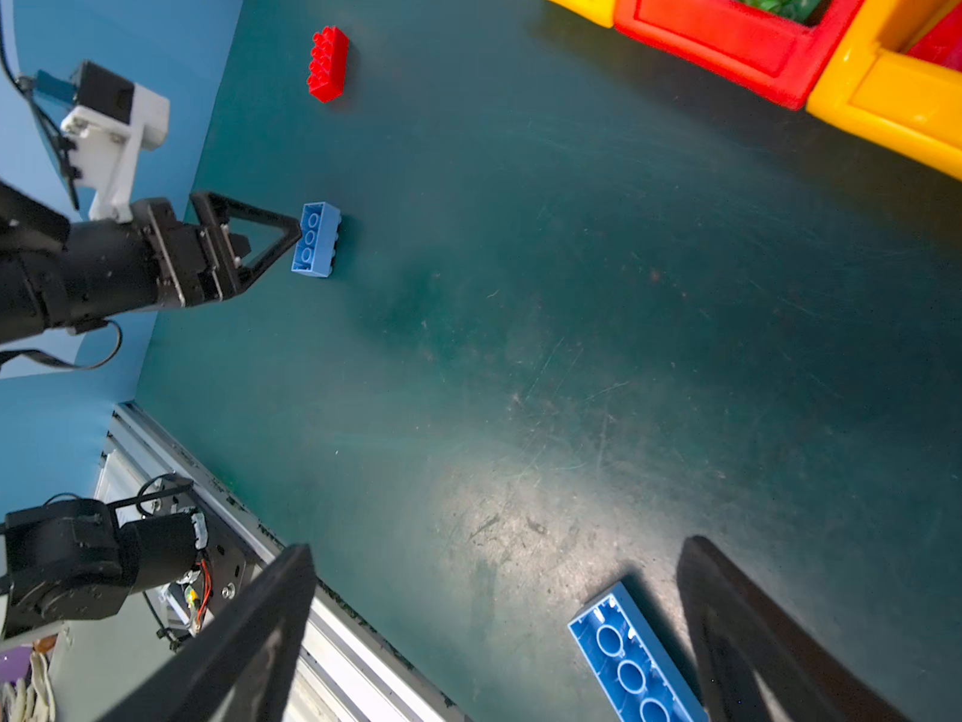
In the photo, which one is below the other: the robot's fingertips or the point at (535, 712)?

the point at (535, 712)

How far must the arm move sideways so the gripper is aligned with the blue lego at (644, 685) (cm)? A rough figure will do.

8 right

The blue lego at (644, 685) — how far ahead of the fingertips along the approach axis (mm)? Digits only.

41

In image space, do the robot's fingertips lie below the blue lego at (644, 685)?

no

